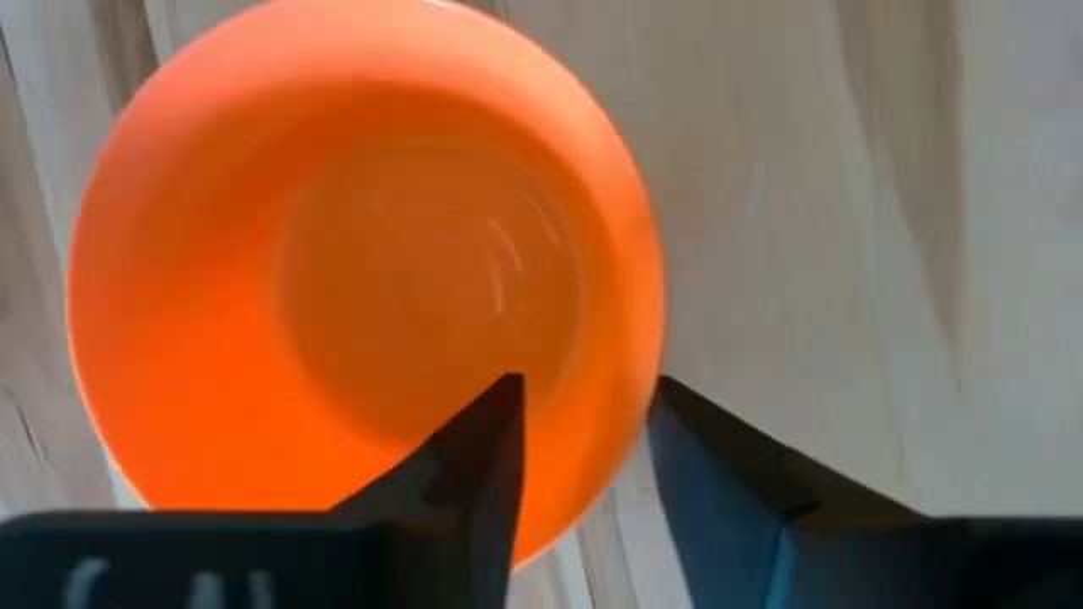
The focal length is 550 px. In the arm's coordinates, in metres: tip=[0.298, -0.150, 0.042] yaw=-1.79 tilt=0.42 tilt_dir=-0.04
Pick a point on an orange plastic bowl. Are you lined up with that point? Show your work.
Orange plastic bowl: at (366, 242)
Where the gripper would land: (596, 404)
Offset right in the image ≈ -0.060 m
Offset up in the image ≈ 0.039 m
Image right, in the arm's axes = (cos(yaw), sin(yaw)) = (cos(-1.79), sin(-1.79)) = (-0.217, -0.976)
Image up, in the arm's axes = (-sin(yaw), cos(yaw)) = (0.976, -0.217)
Move = offset right × image right + offset up × image up = -0.060 × (-0.217, -0.976) + 0.039 × (0.976, -0.217) = (0.051, 0.050) m
Target = tip + move = (0.298, -0.150) + (0.051, 0.050) = (0.349, -0.100) m
Length of the move = √(0.051² + 0.050²) = 0.071 m
Lined up (within 0.02 m)? 0.071 ≥ 0.02, so no
